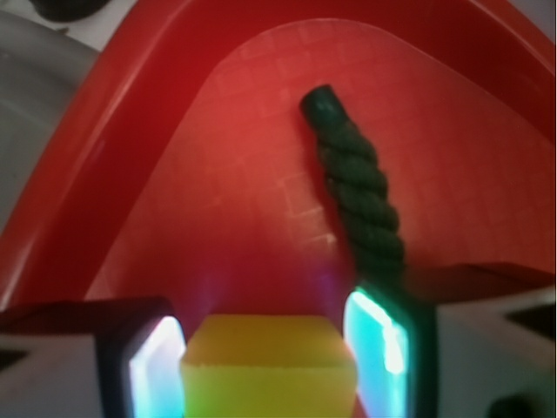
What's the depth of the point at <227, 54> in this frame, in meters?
0.071 m
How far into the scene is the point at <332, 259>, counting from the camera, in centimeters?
7.1 cm
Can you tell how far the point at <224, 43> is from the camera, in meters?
0.069 m
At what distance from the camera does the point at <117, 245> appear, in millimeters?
71 mm
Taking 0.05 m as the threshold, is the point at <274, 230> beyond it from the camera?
yes
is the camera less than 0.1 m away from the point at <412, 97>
yes
